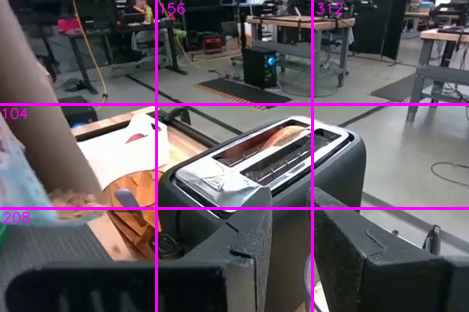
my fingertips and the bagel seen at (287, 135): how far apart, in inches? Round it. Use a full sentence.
The bagel seen at (287, 135) is located 10 in from the end effector's fingertips.
